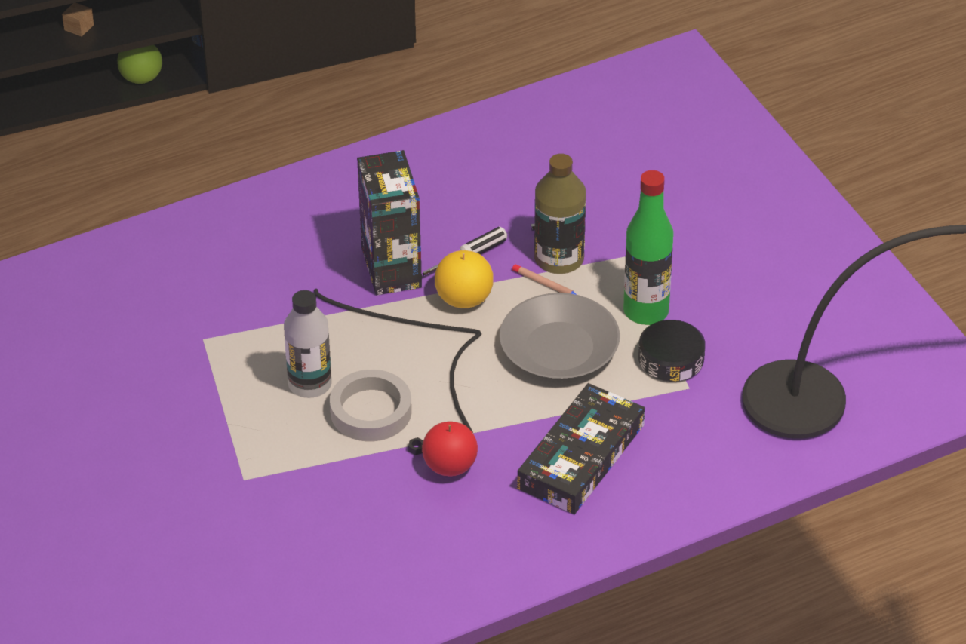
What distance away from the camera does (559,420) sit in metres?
3.584

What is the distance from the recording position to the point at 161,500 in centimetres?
354.1

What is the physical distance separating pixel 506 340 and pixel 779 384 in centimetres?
35.3

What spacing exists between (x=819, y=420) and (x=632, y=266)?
313 mm

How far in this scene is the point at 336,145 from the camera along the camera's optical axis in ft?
17.534

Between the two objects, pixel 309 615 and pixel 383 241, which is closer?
pixel 309 615

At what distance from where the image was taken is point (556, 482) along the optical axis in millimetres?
3511

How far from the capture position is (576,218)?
375.7 cm

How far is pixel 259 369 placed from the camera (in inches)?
145.61

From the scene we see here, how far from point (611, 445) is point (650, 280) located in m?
0.255

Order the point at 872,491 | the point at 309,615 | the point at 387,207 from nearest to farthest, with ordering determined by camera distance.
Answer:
the point at 309,615
the point at 387,207
the point at 872,491

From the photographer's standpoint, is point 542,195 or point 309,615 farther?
point 542,195

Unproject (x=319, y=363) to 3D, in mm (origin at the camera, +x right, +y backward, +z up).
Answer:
(-206, -3625, -53)

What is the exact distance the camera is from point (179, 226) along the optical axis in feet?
12.758

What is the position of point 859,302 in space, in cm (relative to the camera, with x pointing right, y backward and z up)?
(49.3, -377.9, 2.6)

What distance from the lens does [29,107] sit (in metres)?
5.400

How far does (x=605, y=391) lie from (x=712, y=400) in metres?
0.142

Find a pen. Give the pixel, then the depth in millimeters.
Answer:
(542, 280), 3799 millimeters
